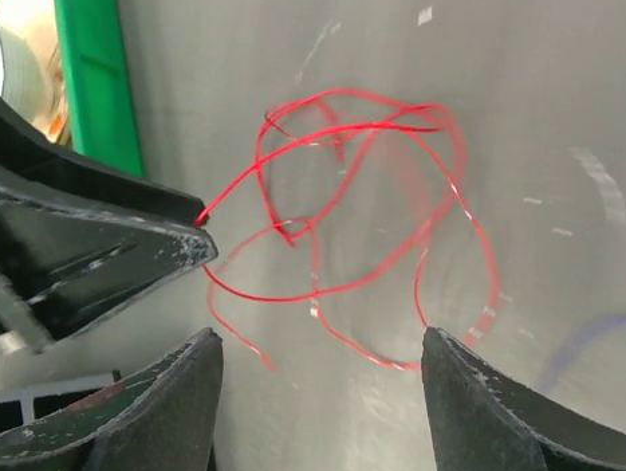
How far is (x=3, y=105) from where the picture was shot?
24.8 cm

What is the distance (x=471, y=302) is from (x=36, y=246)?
205mm

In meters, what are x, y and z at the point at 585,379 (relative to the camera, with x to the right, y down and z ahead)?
(0.129, 0.068, 0.238)

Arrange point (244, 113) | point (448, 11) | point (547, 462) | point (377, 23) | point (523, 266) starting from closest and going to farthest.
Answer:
point (547, 462)
point (523, 266)
point (448, 11)
point (377, 23)
point (244, 113)

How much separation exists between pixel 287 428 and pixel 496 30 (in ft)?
0.887

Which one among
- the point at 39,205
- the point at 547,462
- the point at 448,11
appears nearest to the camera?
the point at 547,462

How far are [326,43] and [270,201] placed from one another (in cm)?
10.9

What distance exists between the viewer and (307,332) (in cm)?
33.9

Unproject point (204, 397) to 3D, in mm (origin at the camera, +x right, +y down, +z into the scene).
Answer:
(-26, 39, 125)

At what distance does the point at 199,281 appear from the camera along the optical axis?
1.325 ft

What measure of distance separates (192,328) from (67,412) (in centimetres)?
32.6

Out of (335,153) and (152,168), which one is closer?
(335,153)

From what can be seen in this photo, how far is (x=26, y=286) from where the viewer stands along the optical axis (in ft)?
0.694

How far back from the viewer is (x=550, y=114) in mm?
256

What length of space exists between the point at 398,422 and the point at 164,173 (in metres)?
0.271

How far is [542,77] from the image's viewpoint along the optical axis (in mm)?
260

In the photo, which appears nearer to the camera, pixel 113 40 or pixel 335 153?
pixel 335 153

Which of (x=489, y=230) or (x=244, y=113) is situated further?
(x=244, y=113)

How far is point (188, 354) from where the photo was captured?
118mm

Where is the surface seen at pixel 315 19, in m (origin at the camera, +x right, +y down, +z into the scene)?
(0.002, -0.140, 0.349)

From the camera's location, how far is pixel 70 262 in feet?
0.711

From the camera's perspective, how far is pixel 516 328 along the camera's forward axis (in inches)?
10.19

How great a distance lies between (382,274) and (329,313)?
4.6 centimetres
